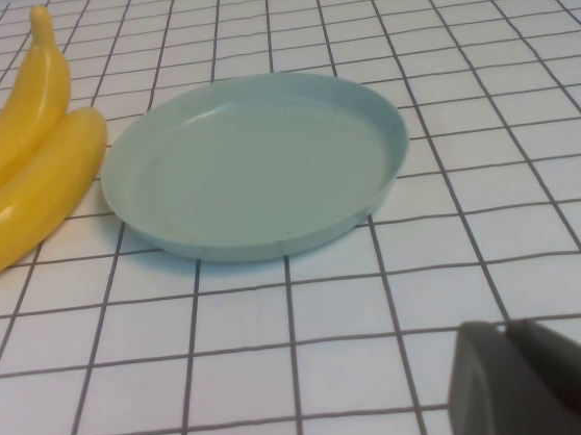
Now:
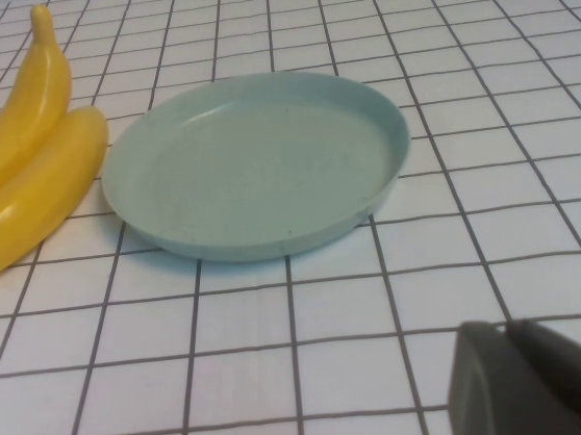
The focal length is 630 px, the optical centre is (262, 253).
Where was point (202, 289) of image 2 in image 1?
[201, 290]
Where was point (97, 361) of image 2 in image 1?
[96, 361]
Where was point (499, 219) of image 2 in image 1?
[497, 219]
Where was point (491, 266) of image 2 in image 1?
[490, 266]
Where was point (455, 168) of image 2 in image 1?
[453, 168]
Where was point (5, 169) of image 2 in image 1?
[5, 169]
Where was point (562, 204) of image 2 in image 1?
[560, 204]
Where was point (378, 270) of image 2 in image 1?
[376, 270]
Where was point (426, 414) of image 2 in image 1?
[424, 414]
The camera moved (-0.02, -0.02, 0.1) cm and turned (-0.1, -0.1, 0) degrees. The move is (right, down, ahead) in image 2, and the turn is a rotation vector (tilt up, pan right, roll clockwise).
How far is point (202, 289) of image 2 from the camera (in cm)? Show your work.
Same point in image 1: (201, 290)
Lens distortion: small
Corrected for the turn = (201, 290) rotated by (0.1, 0.1, 0) degrees = (202, 289)
Shift in x = 202 - 202 = 0 px, too small to triangulate
Depth by eye ≈ 32.7 cm
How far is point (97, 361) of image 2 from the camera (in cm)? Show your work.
Same point in image 1: (96, 361)
Lens distortion: small
Corrected for the turn = (96, 361) rotated by (0.1, 0.1, 0) degrees = (97, 360)
Shift in y = 360 - 361 = -1 px, too small to triangulate
Depth by eye ≈ 29.9 cm
